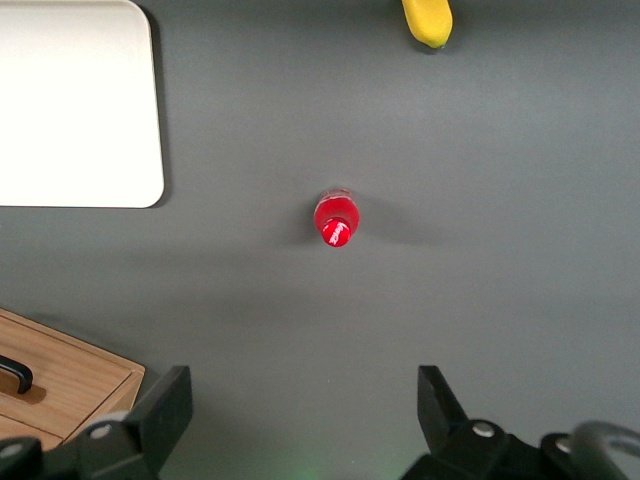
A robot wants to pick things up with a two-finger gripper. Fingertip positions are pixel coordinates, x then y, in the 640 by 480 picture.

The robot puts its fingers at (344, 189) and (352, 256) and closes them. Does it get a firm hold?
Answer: Yes

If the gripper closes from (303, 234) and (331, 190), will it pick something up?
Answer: No

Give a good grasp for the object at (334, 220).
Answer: [[314, 205], [359, 240]]

